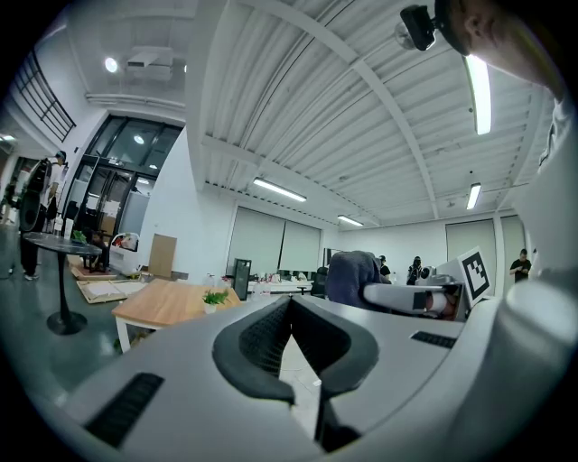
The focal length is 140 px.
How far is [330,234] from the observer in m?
5.942

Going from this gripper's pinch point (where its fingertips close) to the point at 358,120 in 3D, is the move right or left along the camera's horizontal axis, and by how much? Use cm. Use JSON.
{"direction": "right", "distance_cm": 85.1}

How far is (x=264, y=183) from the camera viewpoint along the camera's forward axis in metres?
2.537

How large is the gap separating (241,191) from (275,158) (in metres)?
2.021

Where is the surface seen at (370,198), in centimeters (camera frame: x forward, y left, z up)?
(319.3, -210.2, 81.4)

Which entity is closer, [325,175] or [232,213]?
[325,175]

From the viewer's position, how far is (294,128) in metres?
1.633

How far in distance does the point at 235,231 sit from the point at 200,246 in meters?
1.113

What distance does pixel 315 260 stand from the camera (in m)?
5.640

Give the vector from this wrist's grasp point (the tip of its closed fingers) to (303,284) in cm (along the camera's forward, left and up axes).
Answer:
(481.4, -53.0, -204.3)

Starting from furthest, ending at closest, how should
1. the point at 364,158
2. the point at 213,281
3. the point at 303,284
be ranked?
1. the point at 303,284
2. the point at 213,281
3. the point at 364,158

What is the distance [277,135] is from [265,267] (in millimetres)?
3854

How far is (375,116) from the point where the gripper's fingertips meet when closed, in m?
2.067

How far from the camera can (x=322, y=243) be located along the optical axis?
5.704 metres

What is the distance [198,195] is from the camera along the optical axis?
11.336ft

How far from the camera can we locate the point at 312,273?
5.560 metres

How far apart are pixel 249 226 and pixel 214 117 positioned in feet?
10.646

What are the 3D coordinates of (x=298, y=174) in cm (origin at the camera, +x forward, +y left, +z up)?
(267.7, -18.1, 112.4)

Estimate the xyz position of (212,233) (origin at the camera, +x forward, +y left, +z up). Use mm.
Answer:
(3594, 2194, -112)

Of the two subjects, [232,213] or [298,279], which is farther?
[298,279]

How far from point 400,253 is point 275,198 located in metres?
4.698

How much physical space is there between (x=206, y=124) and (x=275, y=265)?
427.9cm

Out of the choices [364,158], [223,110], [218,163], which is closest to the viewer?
[223,110]

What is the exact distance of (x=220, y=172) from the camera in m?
2.985

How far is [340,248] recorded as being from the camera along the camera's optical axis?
589.8cm

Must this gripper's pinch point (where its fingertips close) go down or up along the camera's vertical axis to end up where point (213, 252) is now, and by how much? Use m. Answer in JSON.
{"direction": "down", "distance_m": 0.595}

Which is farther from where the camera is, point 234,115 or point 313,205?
point 313,205
